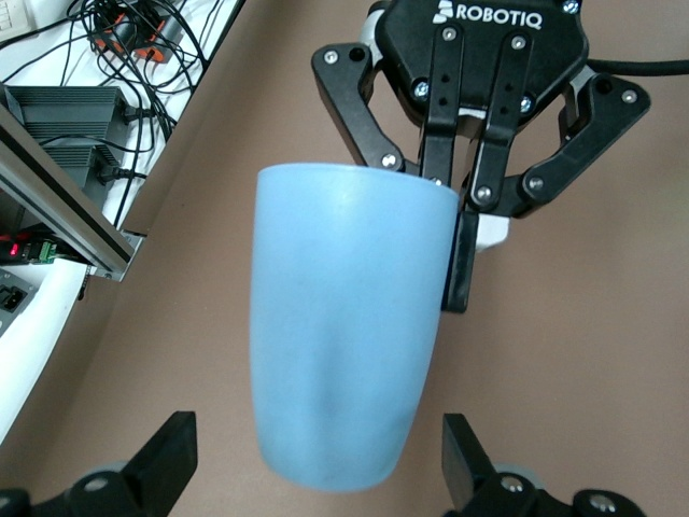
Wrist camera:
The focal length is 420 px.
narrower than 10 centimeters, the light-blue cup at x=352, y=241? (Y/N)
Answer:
Y.
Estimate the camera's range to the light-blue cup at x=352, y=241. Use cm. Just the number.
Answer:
13.1
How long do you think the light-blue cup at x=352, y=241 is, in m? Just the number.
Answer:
0.111
